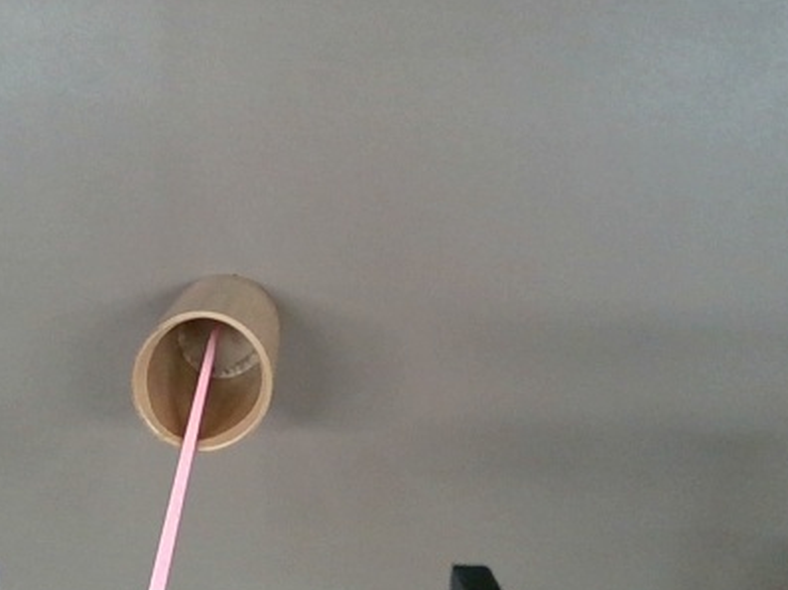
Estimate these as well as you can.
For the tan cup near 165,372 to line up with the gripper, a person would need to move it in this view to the right.
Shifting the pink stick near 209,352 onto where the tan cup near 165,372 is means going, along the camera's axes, 27 millimeters to the left, 12 millimeters down and 2 millimeters back.
